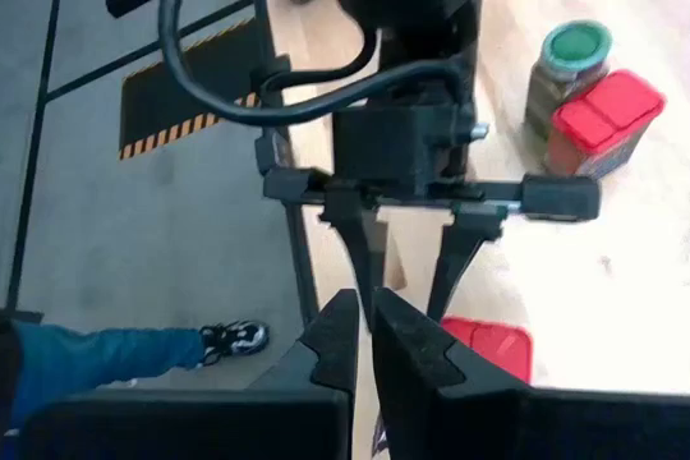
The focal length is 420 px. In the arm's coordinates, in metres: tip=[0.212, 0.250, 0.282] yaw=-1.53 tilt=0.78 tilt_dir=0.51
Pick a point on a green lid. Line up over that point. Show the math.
Green lid: pixel (578, 44)
Spot straight below the gripper: (470, 348)
Gap right in the picture ≈ 0.107 m
Gap up in the picture ≈ 0.211 m
Picture right, in the arm's axes = (cos(yaw), sin(yaw)) = (cos(-1.53), sin(-1.53)) = (0.041, -0.999)
Picture up, in the arm's axes = (-sin(yaw), cos(yaw)) = (0.999, 0.041)
Move = gap right × picture right + gap up × picture up = 0.107 × (0.041, -0.999) + 0.211 × (0.999, 0.041) = (0.215, -0.098) m
Goal = tip + move = (0.212, 0.250) + (0.215, -0.098) = (0.427, 0.152) m
Length of the move = √(0.215² + (-0.098)²) = 0.236 m
Lined up already (within 0.02 m)? 0.236 ≥ 0.02, so no
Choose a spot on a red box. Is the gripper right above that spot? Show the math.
Red box: pixel (603, 120)
Spot straight below the gripper: (470, 348)
Gap right in the picture ≈ 0.118 m
Gap up in the picture ≈ 0.158 m
Picture right, in the arm's axes = (cos(yaw), sin(yaw)) = (cos(-1.53), sin(-1.53)) = (0.041, -0.999)
Picture up, in the arm's axes = (-sin(yaw), cos(yaw)) = (0.999, 0.041)
Move = gap right × picture right + gap up × picture up = 0.118 × (0.041, -0.999) + 0.158 × (0.999, 0.041) = (0.163, -0.111) m
Goal = tip + move = (0.212, 0.250) + (0.163, -0.111) = (0.375, 0.139) m
Length of the move = √(0.163² + (-0.111)²) = 0.197 m
Lined up (within 0.02 m)? 0.197 ≥ 0.02, so no
